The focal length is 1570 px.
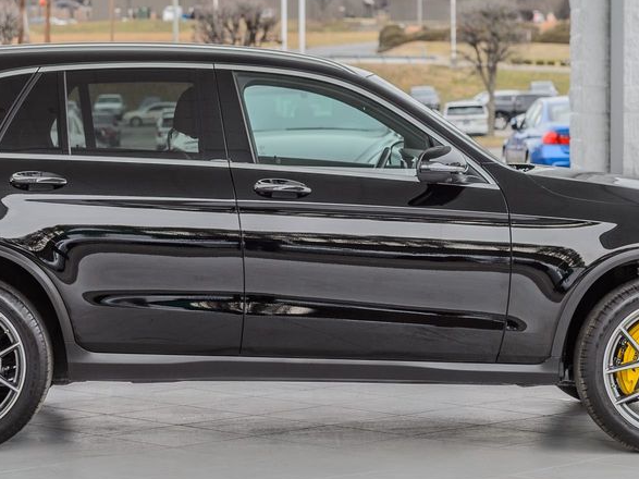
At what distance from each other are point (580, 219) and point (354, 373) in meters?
1.17

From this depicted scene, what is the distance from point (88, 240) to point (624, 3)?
5.80m

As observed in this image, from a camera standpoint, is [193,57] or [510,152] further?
[510,152]

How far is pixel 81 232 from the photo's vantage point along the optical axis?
6670 millimetres

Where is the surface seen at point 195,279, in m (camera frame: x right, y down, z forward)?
(-0.53, 0.17, 6.66)

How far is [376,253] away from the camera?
664 centimetres

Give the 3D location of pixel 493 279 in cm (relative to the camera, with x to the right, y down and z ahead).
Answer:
(74, 17, 669)

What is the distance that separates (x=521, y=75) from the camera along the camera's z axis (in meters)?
79.5

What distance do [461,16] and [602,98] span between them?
5972 centimetres

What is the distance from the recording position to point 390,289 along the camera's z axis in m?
6.66

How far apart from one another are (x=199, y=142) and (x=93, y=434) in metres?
1.53

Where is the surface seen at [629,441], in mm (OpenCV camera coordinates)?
(1345, 875, 6836)

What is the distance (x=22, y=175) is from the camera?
6700 millimetres

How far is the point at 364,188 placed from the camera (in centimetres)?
668

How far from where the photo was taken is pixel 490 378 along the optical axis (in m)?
6.73

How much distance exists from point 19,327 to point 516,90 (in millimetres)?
66773

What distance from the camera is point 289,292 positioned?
6633mm

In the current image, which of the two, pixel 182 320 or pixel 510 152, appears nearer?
pixel 182 320

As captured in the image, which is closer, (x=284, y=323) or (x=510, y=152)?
(x=284, y=323)

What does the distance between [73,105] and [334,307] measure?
59.3 inches

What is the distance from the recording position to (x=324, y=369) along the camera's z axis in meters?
6.70
